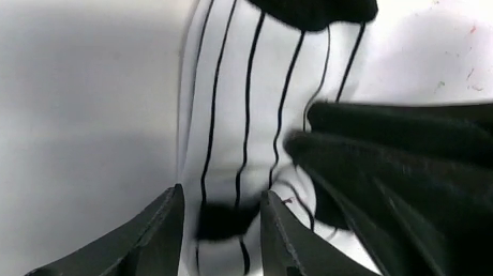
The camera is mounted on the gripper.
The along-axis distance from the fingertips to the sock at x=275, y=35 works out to 5.5 centimetres.
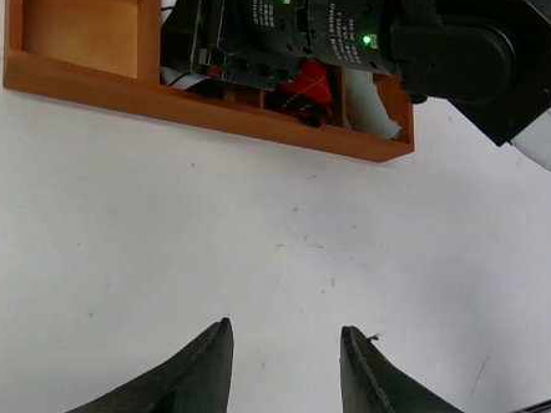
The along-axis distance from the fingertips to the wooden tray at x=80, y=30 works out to 27.7 centimetres.
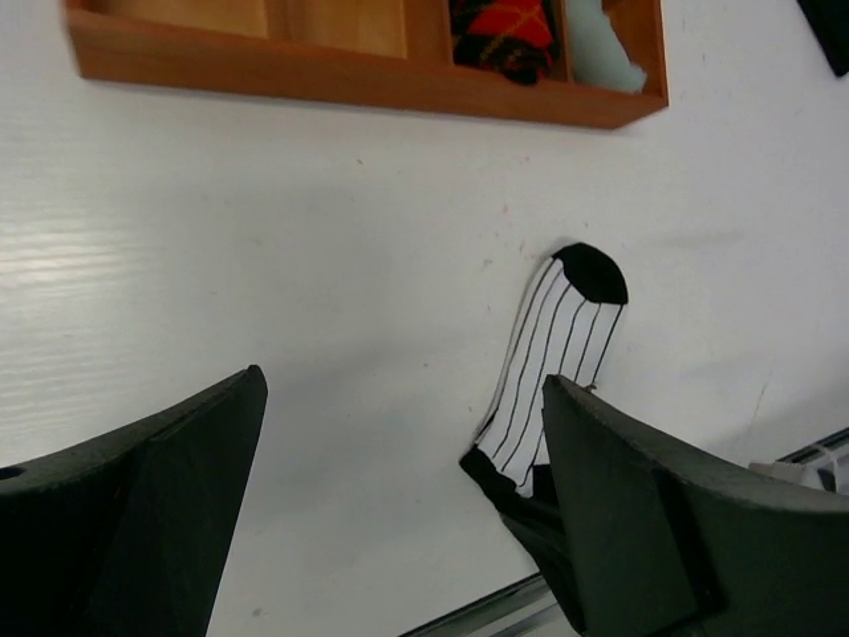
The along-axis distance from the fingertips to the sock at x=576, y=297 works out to 17.2 centimetres.
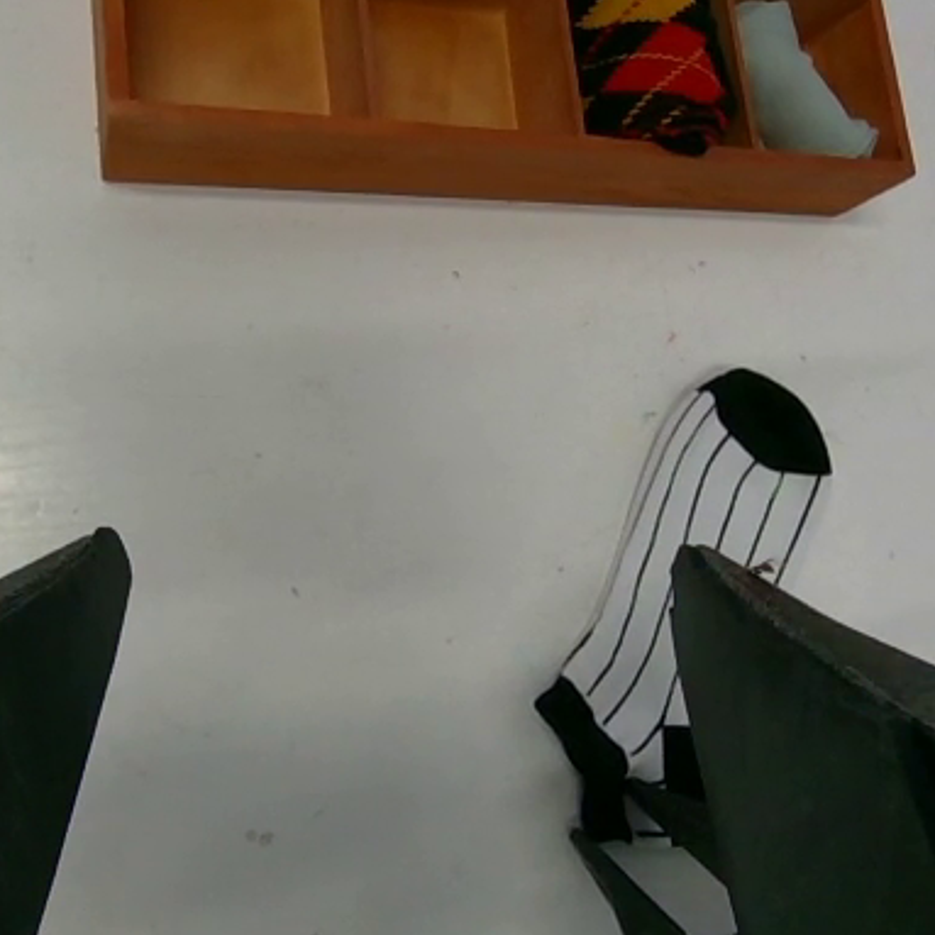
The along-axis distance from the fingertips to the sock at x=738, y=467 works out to 18.3 centimetres.
